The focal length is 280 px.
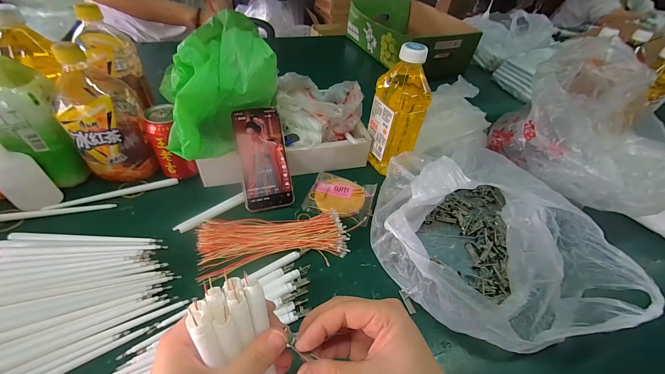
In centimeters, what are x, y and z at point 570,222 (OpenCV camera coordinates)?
(34.8, 5.2, 40.9)

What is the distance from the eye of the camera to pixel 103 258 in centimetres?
36.7

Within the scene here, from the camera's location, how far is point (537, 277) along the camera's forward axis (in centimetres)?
37.0

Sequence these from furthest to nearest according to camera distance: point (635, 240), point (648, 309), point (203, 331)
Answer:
1. point (635, 240)
2. point (648, 309)
3. point (203, 331)

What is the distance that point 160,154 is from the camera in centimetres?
44.6

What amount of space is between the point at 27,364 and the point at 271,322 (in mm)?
291

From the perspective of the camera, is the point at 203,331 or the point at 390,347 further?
the point at 390,347

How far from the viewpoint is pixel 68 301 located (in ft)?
1.038

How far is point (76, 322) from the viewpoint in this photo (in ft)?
1.008

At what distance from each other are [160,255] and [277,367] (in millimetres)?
273

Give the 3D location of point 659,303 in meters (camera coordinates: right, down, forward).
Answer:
(0.360, 0.128, 0.308)

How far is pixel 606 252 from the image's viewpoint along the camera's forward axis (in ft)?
1.228

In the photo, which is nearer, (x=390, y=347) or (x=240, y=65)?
(x=390, y=347)

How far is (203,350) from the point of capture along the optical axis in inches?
6.53

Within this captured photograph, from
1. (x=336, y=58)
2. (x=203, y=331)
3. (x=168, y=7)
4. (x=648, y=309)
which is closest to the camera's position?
(x=203, y=331)

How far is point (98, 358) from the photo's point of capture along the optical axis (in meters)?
0.294

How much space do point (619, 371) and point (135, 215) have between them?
2.232ft

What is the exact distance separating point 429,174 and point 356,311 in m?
0.258

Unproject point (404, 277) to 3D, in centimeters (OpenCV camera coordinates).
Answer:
(9.7, 12.2, 37.9)

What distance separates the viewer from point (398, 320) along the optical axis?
19.2 centimetres

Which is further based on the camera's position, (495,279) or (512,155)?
(512,155)

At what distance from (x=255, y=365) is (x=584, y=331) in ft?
1.228

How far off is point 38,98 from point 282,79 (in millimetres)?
343
